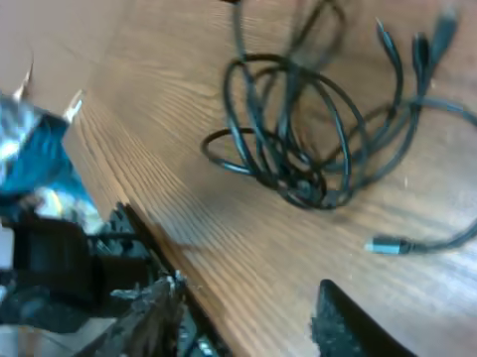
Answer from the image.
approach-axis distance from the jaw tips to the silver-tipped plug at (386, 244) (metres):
0.122
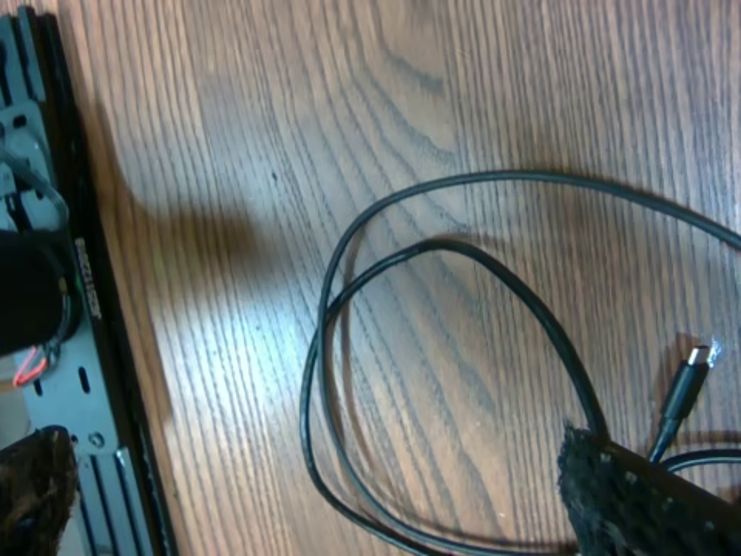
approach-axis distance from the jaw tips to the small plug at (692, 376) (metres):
0.081
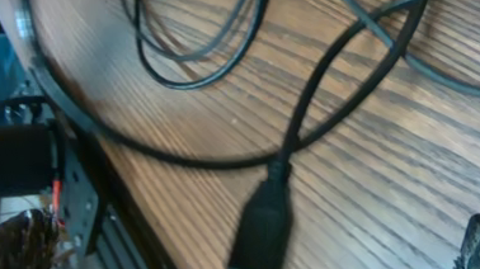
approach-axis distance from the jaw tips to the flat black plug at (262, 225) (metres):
0.103
